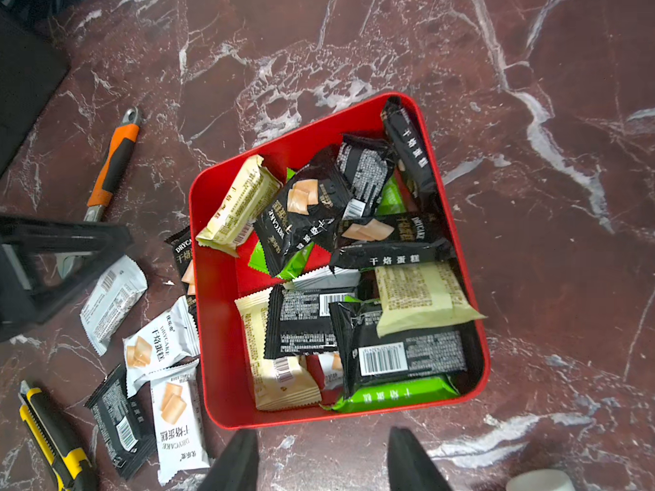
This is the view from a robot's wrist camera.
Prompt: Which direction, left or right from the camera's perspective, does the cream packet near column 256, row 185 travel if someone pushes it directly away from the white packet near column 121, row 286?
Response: right

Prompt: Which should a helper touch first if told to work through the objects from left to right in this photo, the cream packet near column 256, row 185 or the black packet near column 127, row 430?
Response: the black packet

